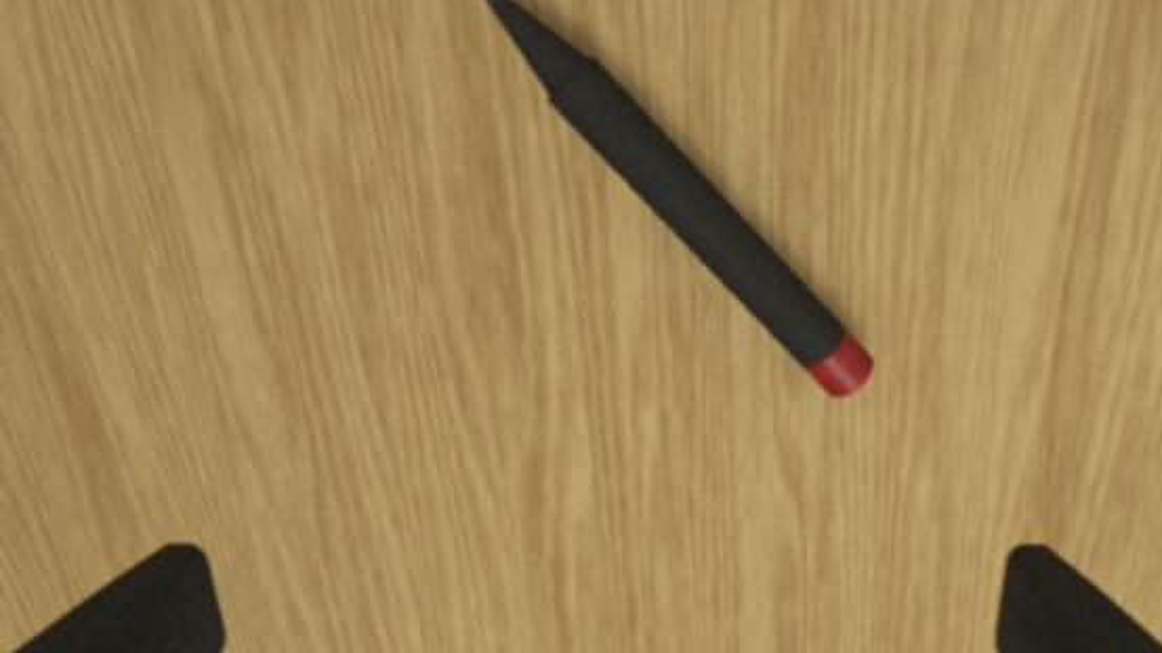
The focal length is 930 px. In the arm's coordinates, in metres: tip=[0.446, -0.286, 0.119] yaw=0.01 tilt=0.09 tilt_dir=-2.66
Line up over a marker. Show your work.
Marker: pixel (686, 200)
Going straight down, the gripper lands at: (682, 227)
Offset right in the picture: about 0.001 m
Offset up in the picture: about 0.007 m
Picture right, in the arm's axes = (cos(yaw), sin(yaw)) = (cos(0.01), sin(0.01)) = (1.000, 0.010)
Picture up, in the arm's axes = (-sin(yaw), cos(yaw)) = (-0.010, 1.000)
Move = offset right * picture right + offset up * picture up = 0.001 * (1.000, 0.010) + 0.007 * (-0.010, 1.000) = (0.001, 0.007) m
Target = tip + move = (0.446, -0.286) + (0.001, 0.007) = (0.447, -0.279) m
Length of the move = sqrt(0.001^2 + 0.007^2) = 0.007 m
Lined up already (within 0.02 m)? 0.007 < 0.02, so yes
